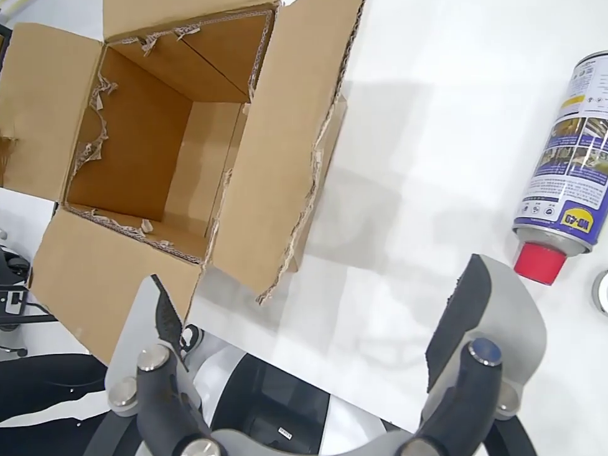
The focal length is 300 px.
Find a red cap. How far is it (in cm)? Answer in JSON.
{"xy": [540, 264], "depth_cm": 24.9}
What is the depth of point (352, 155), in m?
0.39
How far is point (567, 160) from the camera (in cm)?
22.8
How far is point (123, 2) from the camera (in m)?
0.35
